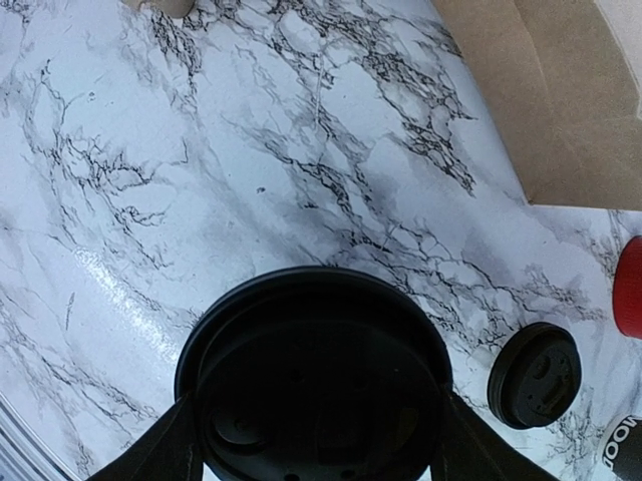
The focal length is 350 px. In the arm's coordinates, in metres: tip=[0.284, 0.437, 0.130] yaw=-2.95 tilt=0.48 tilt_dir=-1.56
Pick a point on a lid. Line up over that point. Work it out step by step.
Lid: pixel (536, 375)
Spot straight below the gripper: (316, 412)
Error right in the image ≈ 0.175 m
Error up in the image ≈ -0.050 m (measured in the arm's xy plane; from this camera angle, the point appears above the landing spot)
Image right, in the arm's axes = (cos(yaw), sin(yaw)) = (cos(-2.95), sin(-2.95)) = (-0.982, -0.190)
Image up, in the arm's axes = (-sin(yaw), cos(yaw)) = (0.190, -0.982)
Move = error right * image right + error up * image up = 0.175 * (-0.982, -0.190) + (-0.050) * (0.190, -0.982) = (-0.181, 0.016) m
Target = tip + move = (0.284, 0.437) + (-0.181, 0.016) = (0.103, 0.453) m
Length of the move = sqrt((-0.181)^2 + 0.016^2) = 0.182 m
Lined up to begin with (within 0.02 m)? 0.182 >= 0.02, so no
